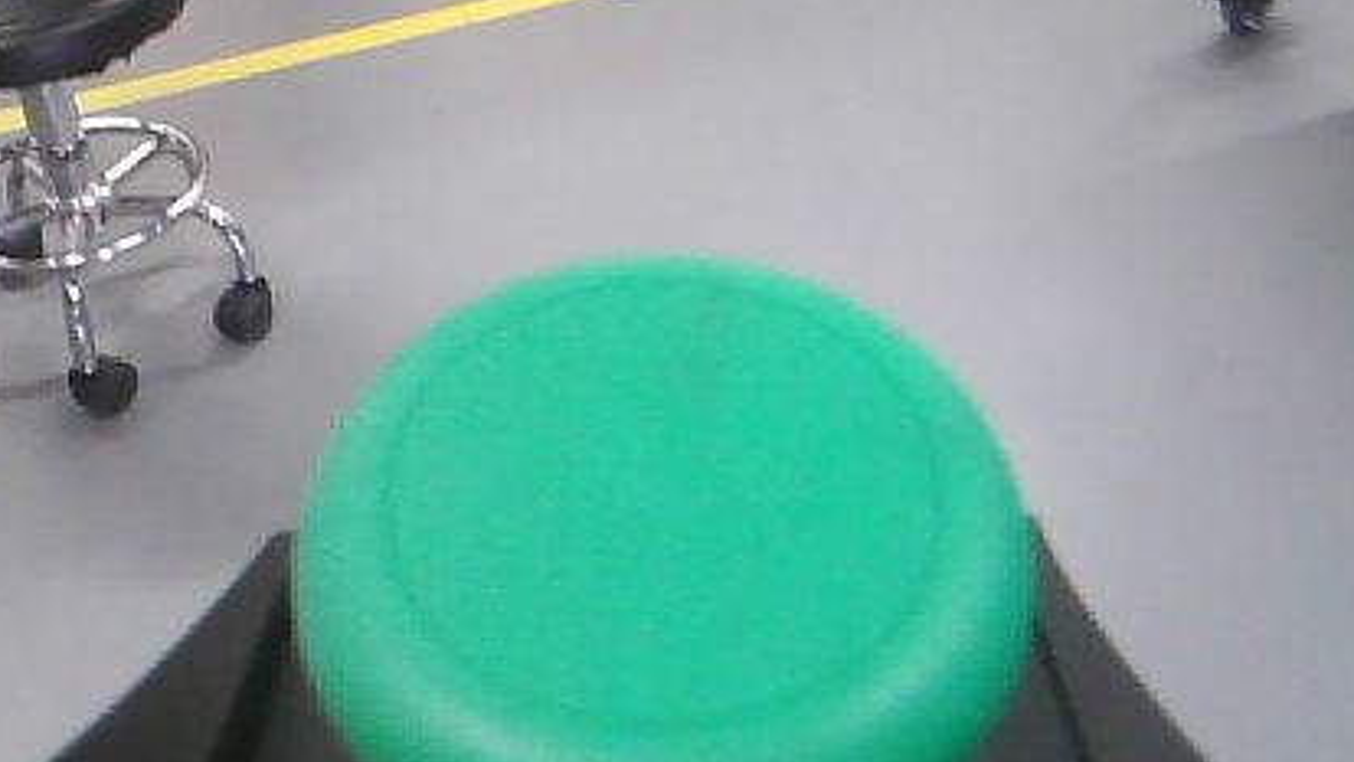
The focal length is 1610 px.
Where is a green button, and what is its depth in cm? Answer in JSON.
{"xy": [665, 544], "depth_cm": 8.1}
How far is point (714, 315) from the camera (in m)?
0.09
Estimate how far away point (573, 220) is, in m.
1.83
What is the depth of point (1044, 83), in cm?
198.0
